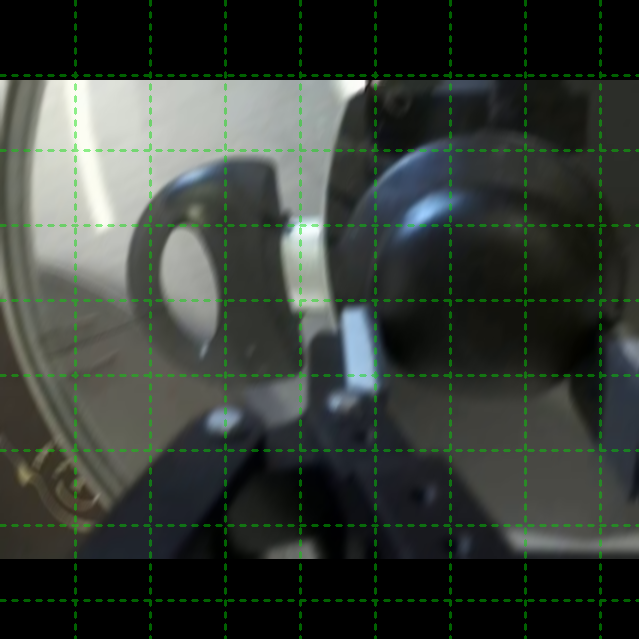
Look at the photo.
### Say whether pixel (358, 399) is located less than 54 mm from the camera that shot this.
Nope.

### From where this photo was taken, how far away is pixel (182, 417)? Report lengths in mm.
232

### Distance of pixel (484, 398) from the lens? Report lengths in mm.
166

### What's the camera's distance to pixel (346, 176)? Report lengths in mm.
198

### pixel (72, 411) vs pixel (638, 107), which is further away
pixel (72, 411)

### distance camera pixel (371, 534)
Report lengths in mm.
102

